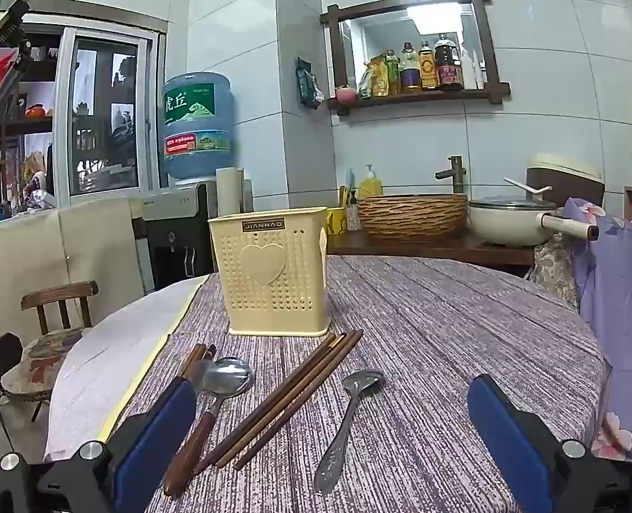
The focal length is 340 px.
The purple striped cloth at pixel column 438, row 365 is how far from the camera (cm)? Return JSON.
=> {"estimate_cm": 31.3}
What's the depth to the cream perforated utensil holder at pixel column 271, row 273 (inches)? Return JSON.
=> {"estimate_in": 15.9}
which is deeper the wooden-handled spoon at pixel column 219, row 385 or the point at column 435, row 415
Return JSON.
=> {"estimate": "wooden-handled spoon at pixel column 219, row 385"}
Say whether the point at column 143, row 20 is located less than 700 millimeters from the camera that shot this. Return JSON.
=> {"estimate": false}
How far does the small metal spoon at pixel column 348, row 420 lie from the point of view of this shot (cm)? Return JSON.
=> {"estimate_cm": 24.1}
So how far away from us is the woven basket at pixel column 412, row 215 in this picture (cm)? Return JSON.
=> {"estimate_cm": 96.2}
